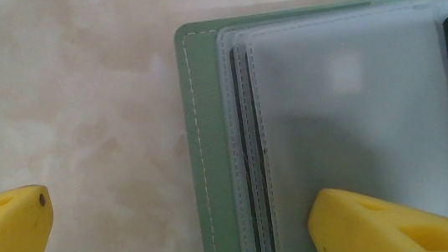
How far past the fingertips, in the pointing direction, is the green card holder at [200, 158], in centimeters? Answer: Around 0.9 cm forward.
